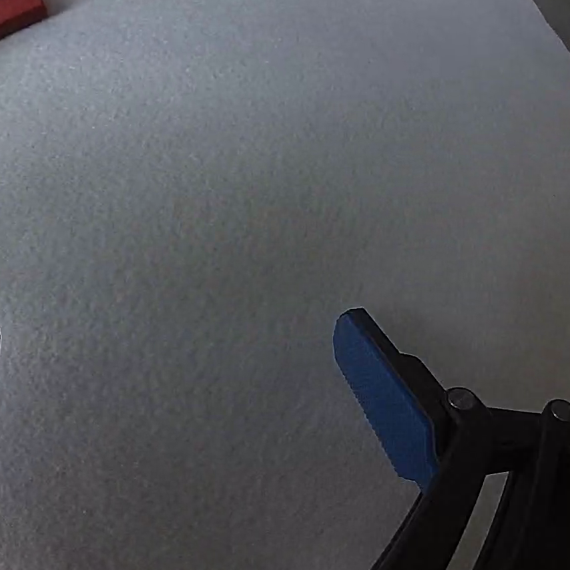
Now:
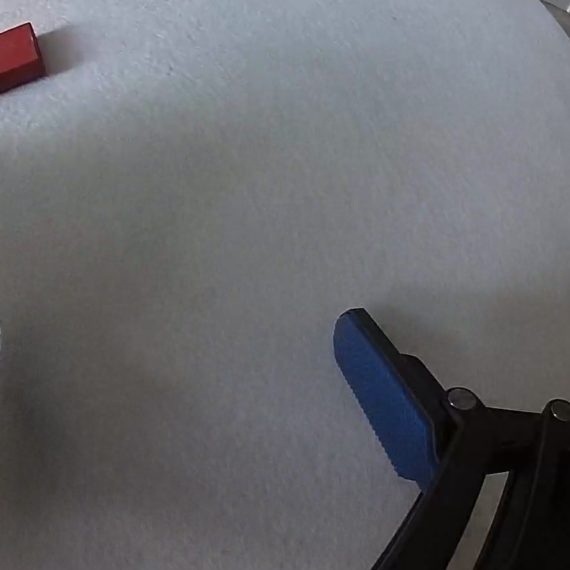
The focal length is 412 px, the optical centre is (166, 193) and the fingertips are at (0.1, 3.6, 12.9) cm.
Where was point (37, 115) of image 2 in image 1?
[40, 64]
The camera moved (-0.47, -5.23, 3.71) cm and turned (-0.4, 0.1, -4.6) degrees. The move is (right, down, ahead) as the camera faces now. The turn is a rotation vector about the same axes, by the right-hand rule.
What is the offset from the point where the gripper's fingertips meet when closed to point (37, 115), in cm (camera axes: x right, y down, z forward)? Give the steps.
Same point in image 1: (40, 64)
Lens distortion: too large to triangulate
Estimated depth: about 16.0 cm
Right of the camera: about -5.3 cm
Down from the camera: about -3.2 cm
Offset = (right, down, depth) - fingertips = (-5.3, -3.2, 16.0) - (0.1, 3.6, 12.9) = (-5.4, -6.8, 3.1) cm
Would closing now pinch that exact spot? no
